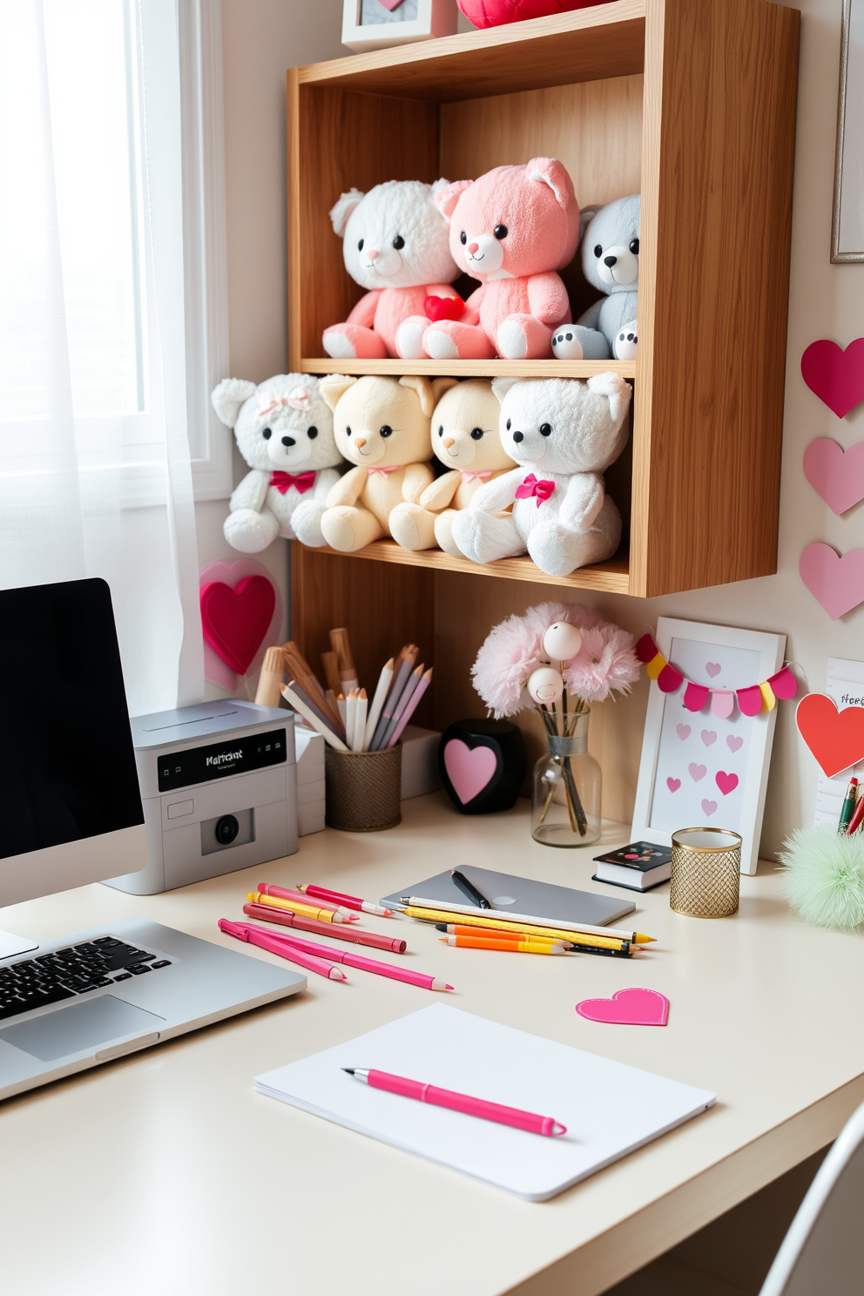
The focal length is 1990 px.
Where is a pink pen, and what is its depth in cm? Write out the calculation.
Position in the image: (459, 1101)
Endpoints: (342, 1069), (565, 1131)
Span in pixels = √((565 − 342)² + (1131 − 1069)²) = 231 px
Actual span ≈ 15.5 cm
Depth = focal length × actual span ÷ span in pixels = 1990 × 15.5 ÷ 231 = 133.5 cm
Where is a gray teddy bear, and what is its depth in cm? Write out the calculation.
Position in the image: (610, 281)
Endpoints: (593, 359), (622, 199)
Span in pixels = √((622 − 593)² + (359 − 199)²) = 163 px
Actual span ≈ 13.8 cm
Depth = focal length × actual span ÷ span in pixels = 1990 × 13.8 ÷ 163 = 168.5 cm
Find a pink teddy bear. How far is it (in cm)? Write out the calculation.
Position in the image: (508, 259)
Endpoints: (489, 358), (534, 158)
Span in pixels = √((534 − 489)² + (358 − 158)²) = 205 px
Actual span ≈ 17.7 cm
Depth = focal length × actual span ÷ span in pixels = 1990 × 17.7 ÷ 205 = 171.8 cm
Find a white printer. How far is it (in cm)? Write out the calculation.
Position in the image: (214, 791)
Endpoints: (151, 894), (255, 705)
Span in pixels = √((255 − 151)² + (894 − 705)²) = 216 px
Actual span ≈ 18.8 cm
Depth = focal length × actual span ÷ span in pixels = 1990 × 18.8 ÷ 216 = 173.2 cm
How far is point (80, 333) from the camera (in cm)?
173.9
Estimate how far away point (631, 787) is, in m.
1.877
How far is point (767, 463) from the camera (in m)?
1.717
